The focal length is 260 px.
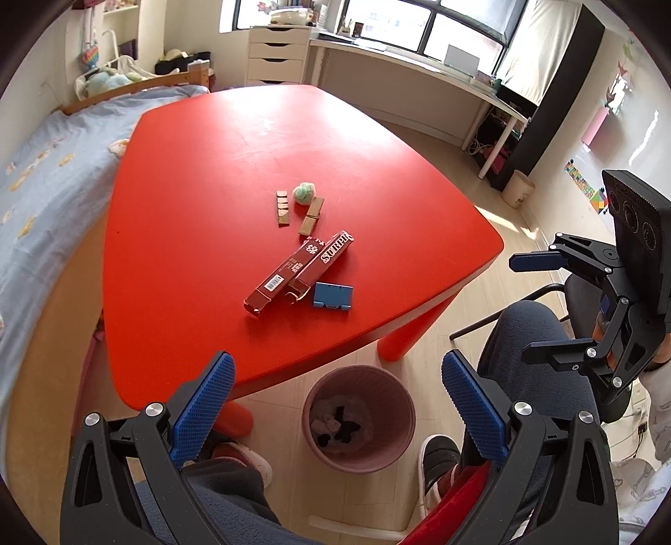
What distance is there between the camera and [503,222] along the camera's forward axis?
4.259 feet

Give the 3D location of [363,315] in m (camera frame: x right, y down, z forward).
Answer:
(0.021, 0.027, 0.224)

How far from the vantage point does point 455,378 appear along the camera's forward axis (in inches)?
3.75

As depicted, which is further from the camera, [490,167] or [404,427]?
[490,167]

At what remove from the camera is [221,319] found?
0.195 meters

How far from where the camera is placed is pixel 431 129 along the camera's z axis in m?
1.762

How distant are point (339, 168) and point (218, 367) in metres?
0.329

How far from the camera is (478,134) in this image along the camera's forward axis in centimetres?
165.5

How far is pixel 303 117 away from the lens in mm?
446

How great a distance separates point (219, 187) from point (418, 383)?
68.3 cm

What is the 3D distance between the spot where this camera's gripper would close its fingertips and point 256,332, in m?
0.093

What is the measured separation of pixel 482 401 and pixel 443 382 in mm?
35

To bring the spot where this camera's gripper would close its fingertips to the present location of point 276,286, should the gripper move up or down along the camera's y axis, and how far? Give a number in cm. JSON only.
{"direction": "up", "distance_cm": 3.3}

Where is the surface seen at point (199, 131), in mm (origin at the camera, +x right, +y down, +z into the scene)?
(-258, -284, 365)

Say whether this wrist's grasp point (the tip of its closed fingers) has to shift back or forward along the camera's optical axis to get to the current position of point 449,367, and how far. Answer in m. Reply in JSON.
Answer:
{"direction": "back", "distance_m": 0.028}

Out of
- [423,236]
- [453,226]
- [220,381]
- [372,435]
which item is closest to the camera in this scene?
[220,381]

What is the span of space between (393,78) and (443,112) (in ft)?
1.624

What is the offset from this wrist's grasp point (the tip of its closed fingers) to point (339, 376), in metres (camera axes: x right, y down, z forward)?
(0.000, 0.146, 0.352)

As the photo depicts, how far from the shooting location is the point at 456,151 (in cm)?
176.4

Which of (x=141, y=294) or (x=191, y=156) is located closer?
(x=141, y=294)

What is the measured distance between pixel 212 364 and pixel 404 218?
281 millimetres

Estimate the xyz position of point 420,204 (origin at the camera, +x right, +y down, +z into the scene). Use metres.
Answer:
(0.114, -0.111, 0.338)

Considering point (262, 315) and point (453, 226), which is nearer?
point (262, 315)

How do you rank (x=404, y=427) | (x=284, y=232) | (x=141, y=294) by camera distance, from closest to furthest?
1. (x=141, y=294)
2. (x=284, y=232)
3. (x=404, y=427)

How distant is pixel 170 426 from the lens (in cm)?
6.0

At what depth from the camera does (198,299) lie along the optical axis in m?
0.200

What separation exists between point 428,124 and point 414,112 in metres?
0.155
